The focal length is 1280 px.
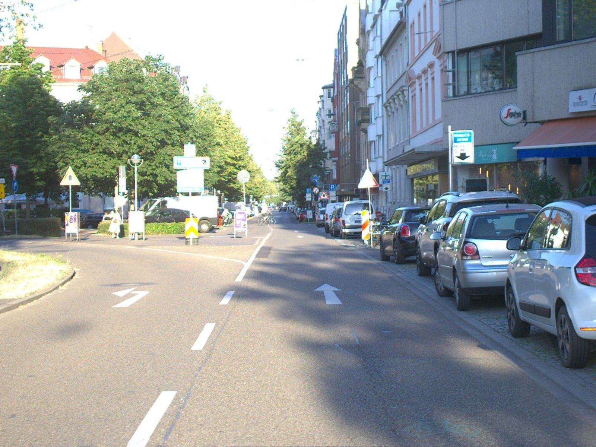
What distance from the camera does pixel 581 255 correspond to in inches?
468

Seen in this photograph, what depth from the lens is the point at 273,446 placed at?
8.36 meters

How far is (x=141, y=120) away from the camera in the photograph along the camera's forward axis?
69724mm

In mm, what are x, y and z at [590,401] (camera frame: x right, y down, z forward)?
(2353, 1424, 10280)

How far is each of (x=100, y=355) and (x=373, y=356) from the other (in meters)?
2.88

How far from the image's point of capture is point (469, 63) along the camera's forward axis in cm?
5273

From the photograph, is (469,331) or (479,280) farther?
(479,280)

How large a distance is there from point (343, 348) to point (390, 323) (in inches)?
114

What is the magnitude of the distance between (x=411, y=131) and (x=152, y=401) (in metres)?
66.9

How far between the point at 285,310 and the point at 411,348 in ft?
17.1

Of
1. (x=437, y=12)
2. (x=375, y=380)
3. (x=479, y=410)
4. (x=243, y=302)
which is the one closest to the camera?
(x=479, y=410)

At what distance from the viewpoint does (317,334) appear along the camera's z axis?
1566 centimetres

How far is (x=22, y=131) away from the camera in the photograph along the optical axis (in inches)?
3112

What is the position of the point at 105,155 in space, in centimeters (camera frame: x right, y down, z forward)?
(-1071, -376, 7088)

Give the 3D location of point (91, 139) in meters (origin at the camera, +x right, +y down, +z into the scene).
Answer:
(-11.32, -4.56, 69.85)

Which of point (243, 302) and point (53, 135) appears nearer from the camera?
point (243, 302)

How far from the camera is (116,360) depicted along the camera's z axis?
13097mm

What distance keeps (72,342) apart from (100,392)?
14.4 ft

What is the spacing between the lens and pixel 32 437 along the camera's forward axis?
28.5 ft

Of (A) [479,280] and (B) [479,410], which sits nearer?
(B) [479,410]

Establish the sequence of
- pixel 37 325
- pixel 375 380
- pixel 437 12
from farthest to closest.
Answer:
pixel 437 12 → pixel 37 325 → pixel 375 380

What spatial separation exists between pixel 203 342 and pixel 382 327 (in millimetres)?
2727

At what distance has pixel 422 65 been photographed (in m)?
68.5
